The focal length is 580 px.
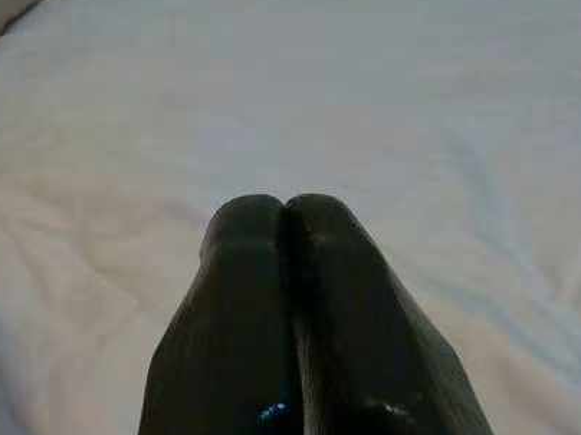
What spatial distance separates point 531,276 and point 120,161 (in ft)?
0.90

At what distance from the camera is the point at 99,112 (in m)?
0.48

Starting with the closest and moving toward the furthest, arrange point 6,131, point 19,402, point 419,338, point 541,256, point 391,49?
point 419,338, point 19,402, point 541,256, point 6,131, point 391,49

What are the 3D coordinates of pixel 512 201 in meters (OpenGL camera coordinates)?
(0.129, 0.010, -0.354)

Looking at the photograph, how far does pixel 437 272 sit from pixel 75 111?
0.34m

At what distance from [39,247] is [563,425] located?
268 mm

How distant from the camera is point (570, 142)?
0.41m

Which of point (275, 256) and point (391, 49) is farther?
point (391, 49)

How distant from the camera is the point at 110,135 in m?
0.45

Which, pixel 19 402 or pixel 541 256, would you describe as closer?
pixel 19 402

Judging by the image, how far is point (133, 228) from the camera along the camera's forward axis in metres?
0.34

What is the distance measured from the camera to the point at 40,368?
0.836 ft

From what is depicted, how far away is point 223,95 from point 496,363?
0.33 m

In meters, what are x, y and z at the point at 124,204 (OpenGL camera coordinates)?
(-0.106, 0.008, -0.364)

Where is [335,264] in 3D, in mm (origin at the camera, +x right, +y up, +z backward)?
(6, -6, -76)

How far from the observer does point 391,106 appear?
46.9 cm

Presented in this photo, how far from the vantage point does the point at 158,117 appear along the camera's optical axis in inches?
18.61

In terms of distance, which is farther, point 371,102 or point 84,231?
point 371,102

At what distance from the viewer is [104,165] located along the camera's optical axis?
0.41 metres

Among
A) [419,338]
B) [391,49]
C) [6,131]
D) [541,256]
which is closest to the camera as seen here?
[419,338]

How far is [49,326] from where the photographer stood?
0.28 m

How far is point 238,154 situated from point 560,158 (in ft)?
0.69

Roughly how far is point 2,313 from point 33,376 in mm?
49
